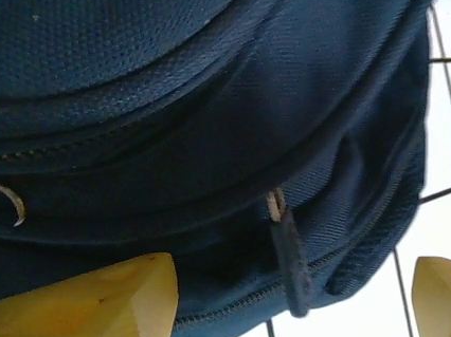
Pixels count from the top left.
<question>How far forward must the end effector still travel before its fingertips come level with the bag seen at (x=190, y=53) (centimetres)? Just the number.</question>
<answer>0.5</answer>
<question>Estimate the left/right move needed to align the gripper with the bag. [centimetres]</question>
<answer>1.9 left</answer>
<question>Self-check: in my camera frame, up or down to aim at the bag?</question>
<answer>up</answer>
